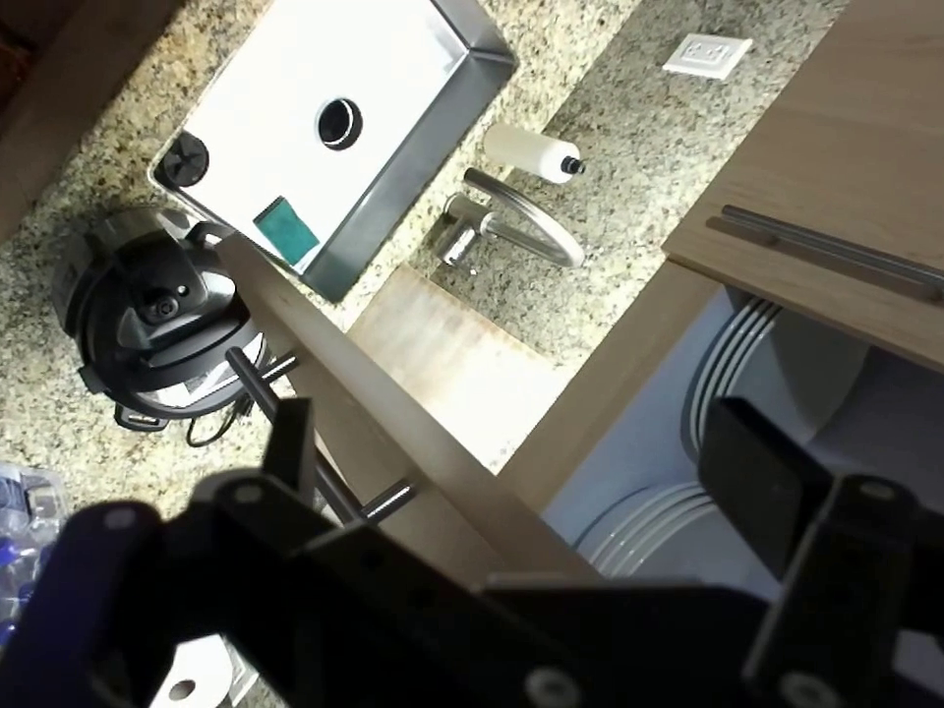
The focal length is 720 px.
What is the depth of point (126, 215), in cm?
93.9
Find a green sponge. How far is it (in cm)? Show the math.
Position in the image: (277, 222)
Edge pixels: (266, 207), (306, 254)
Apparent size = sqrt((306 - 266)**2 + (254 - 207)**2) = 62 px
Actual size ~ 11.0 cm
Depth = focal length * actual size / apparent size = 720 * 11.0 / 62 = 127.7 cm
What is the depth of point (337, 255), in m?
1.292
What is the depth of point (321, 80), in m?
1.205
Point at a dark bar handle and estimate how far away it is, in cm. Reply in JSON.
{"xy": [810, 239], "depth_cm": 55.7}
